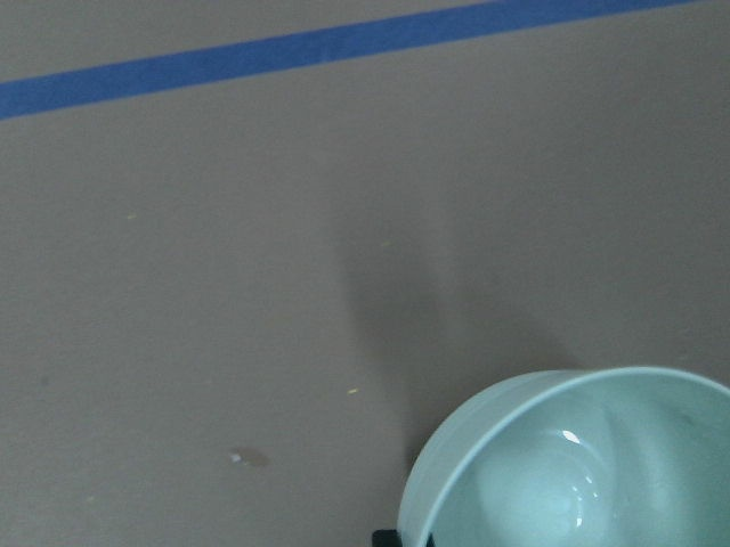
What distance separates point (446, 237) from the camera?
17.9 cm

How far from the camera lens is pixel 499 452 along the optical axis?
0.181 m

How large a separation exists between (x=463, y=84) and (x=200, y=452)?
0.149 metres

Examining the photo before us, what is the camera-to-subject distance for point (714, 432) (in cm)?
17.0

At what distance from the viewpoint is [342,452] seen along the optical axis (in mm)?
181

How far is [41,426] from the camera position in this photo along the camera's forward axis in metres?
0.166

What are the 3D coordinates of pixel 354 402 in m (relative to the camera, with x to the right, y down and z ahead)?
(-0.004, 0.043, 0.180)

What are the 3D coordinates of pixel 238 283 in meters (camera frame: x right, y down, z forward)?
(-0.041, 0.002, 0.171)

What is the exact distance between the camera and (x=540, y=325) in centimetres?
18.7

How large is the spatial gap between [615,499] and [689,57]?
158 millimetres

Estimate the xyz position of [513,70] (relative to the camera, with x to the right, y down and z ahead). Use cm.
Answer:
(5.0, -6.9, 17.7)

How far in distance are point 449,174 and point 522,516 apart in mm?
120

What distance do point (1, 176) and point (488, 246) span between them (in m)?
0.155

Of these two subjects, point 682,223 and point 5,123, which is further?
point 682,223

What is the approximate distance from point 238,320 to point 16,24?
11.0cm

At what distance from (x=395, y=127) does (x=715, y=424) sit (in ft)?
0.464

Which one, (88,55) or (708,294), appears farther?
(708,294)

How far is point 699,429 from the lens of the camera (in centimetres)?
17.2

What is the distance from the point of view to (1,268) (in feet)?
0.527

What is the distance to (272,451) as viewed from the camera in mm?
177
